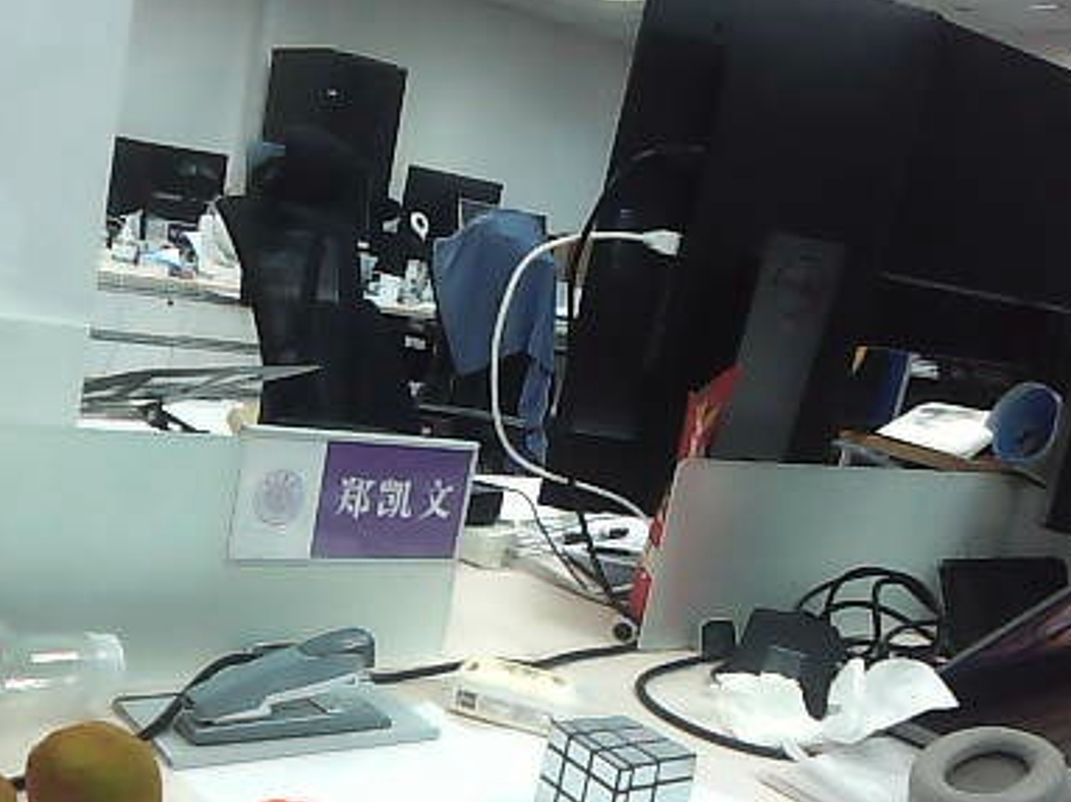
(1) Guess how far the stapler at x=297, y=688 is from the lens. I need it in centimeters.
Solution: The camera is 74.6 centimeters from the stapler at x=297, y=688.
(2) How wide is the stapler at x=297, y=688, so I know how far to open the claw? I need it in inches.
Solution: 2.0 inches or so.
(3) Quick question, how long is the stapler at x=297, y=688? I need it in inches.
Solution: around 4.6 inches
